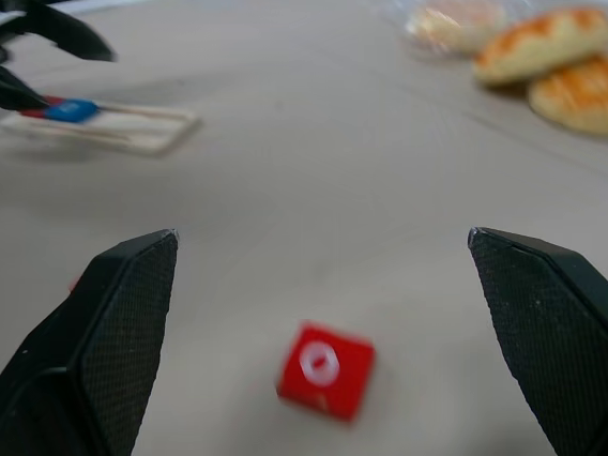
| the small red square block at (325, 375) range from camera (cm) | 14.9 |
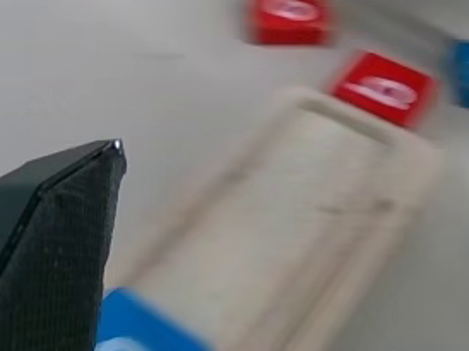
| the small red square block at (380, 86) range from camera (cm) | 24.1 |
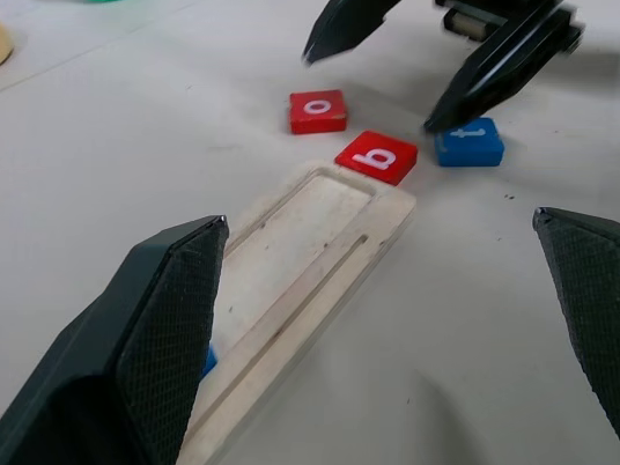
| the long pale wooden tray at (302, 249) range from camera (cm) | 18.3 |
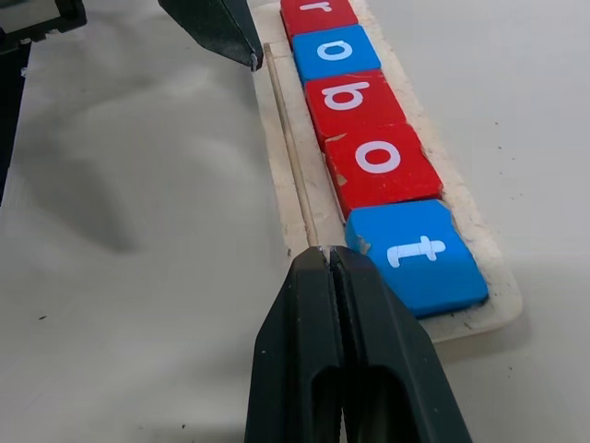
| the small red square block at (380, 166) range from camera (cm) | 11.4 |
